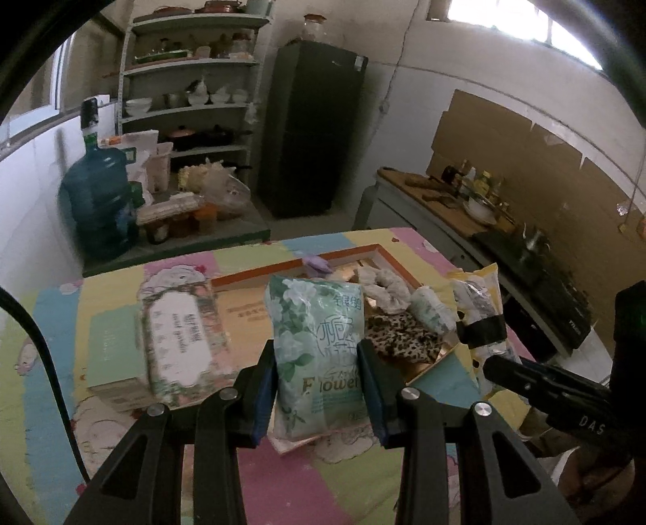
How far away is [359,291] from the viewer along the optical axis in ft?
0.43

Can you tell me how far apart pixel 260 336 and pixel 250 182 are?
2040 mm

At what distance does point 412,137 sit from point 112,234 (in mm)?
1804

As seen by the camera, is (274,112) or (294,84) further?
(274,112)

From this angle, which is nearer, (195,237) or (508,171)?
(195,237)

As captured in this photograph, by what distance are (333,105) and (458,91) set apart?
89.2 cm

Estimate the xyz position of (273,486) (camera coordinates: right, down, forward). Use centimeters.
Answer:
(-4.4, 19.0, 17.1)

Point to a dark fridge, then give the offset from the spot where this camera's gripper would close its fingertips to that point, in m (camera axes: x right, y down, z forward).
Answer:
[311,129], offset (-0.065, -1.141, 1.424)

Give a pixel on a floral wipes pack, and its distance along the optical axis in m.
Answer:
(181,343), 0.200 m

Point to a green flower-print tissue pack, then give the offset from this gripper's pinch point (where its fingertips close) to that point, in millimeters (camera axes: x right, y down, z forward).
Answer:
[316, 343], offset (-1, -10, -30)

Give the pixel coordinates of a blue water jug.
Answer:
[96, 193]

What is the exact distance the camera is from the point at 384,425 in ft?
0.22

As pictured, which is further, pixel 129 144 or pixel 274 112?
pixel 274 112

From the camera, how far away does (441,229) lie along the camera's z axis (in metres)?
0.92

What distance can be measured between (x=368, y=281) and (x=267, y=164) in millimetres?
1815

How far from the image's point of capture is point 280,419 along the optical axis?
3.65 inches

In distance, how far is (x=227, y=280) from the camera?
1.021ft

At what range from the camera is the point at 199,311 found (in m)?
0.23

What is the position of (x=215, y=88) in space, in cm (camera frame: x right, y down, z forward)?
(-77.6, -143.3, 129.1)

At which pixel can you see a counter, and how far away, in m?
(464, 210), 1.017 m

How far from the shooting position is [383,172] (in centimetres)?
111.2

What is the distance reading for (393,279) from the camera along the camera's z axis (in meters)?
0.38
